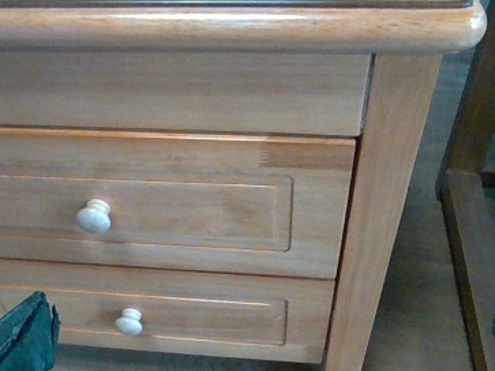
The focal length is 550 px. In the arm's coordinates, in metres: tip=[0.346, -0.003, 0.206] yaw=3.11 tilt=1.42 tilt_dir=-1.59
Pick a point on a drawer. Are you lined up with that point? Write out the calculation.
Drawer: at (109, 198)
Where the gripper would land if it went straight down: below the image
Gap right in the image ≈ -0.103 m
Gap up in the image ≈ 0.247 m
Image right, in the arm's axes = (cos(yaw), sin(yaw)) = (cos(3.11), sin(3.11)) = (-1.000, 0.032)
Image up, in the arm's axes = (-sin(yaw), cos(yaw)) = (-0.032, -1.000)
Move = gap right * image right + gap up * image up = -0.103 * (-1.000, 0.032) + 0.247 * (-0.032, -1.000) = (0.095, -0.250) m
New position = tip + move = (0.346, -0.003) + (0.095, -0.250) = (0.441, -0.253) m
Distance to move = sqrt(0.095^2 + (-0.250)^2) = 0.267 m
Lined up (within 0.02 m)? 0.267 >= 0.02, so no
